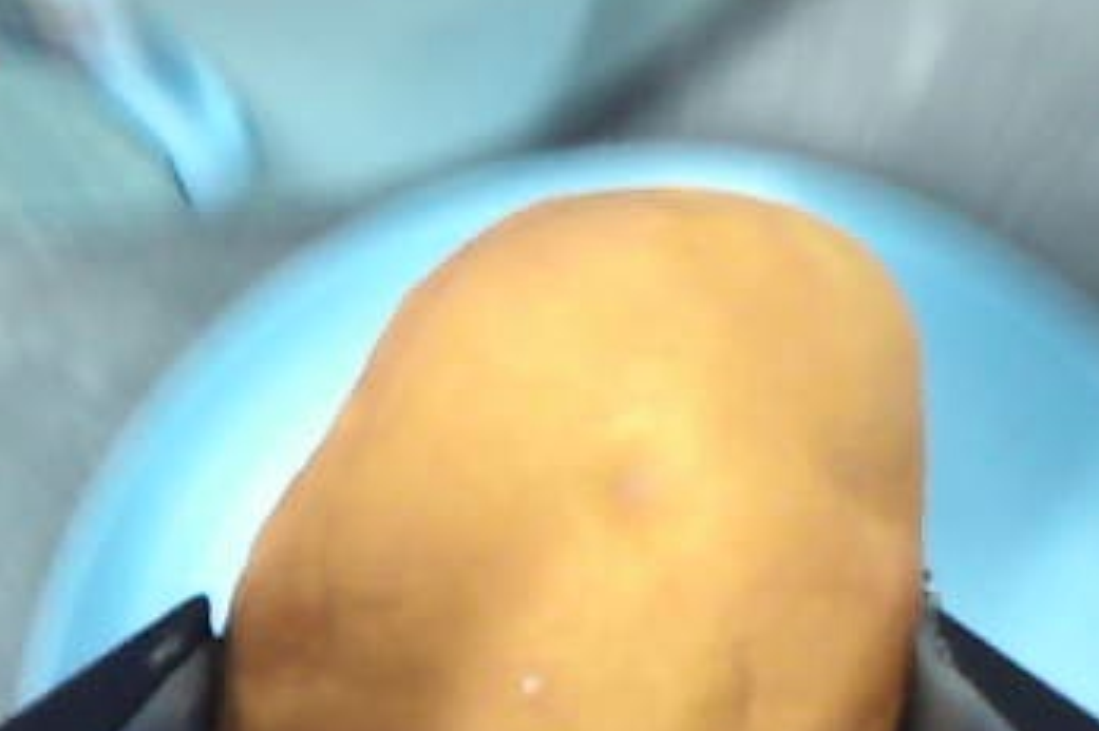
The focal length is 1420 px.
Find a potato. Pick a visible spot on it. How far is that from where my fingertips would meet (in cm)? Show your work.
Where the fingertips would meet: pixel (553, 635), depth ≈ 13.4 cm
Potato: pixel (568, 650), depth ≈ 9.9 cm
Forward = object depth - fingertip depth = 9.9 - 13.4 = -3.5 cm
Right of the fingertips ≈ 0.1 cm
Down from the fingertips ≈ -0.6 cm
Straight-line distance = √(forward² + right² + down²) = √((-3.5)² + 0.1² + (-0.6)²) = 3.6 cm
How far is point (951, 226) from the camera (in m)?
0.258
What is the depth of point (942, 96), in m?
0.262
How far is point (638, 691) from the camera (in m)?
0.099
